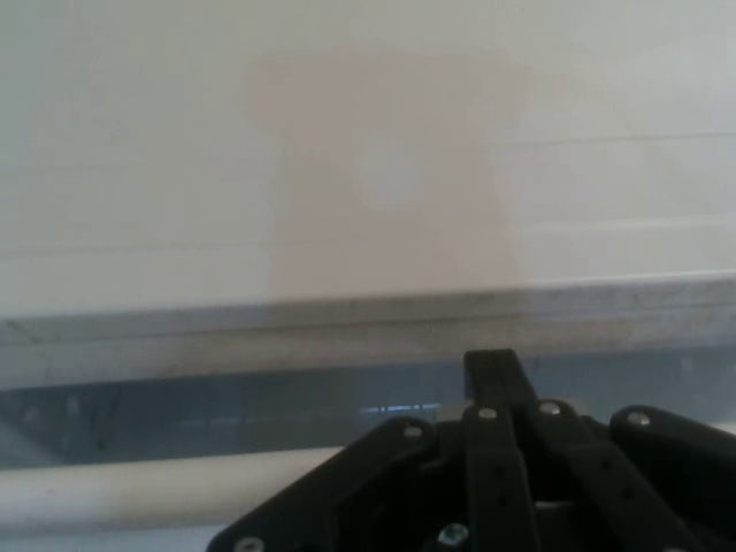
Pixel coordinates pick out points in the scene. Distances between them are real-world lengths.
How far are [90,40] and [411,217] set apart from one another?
0.14 meters

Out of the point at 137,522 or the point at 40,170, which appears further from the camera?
the point at 40,170

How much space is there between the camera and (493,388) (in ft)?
0.50

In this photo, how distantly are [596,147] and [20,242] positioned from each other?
184 millimetres

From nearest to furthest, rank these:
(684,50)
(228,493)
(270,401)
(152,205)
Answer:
(228,493) → (152,205) → (684,50) → (270,401)

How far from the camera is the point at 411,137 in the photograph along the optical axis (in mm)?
234

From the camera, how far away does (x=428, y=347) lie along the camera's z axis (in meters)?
0.23

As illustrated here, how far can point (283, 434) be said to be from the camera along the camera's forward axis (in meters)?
0.47

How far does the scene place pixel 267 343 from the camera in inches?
8.53

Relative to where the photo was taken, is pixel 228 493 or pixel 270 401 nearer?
pixel 228 493

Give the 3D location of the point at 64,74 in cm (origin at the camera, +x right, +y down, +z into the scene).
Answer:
(-10.6, -7.0, 24.6)

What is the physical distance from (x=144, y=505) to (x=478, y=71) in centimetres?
17.9

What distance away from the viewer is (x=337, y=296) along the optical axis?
20.1cm

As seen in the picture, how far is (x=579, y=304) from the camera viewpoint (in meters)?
0.21

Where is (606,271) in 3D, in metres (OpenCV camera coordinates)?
(0.070, -0.001, 0.207)

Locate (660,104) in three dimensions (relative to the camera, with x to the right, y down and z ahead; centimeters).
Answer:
(10.1, -5.9, 24.3)

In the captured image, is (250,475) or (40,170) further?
(40,170)

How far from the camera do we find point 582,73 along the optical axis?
251 millimetres

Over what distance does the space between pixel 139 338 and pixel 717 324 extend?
0.18 metres

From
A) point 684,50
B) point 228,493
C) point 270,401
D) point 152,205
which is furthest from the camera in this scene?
point 270,401

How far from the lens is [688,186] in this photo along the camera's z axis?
0.23 meters

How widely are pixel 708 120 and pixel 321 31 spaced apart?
0.459 feet

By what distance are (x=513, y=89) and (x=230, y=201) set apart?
107mm
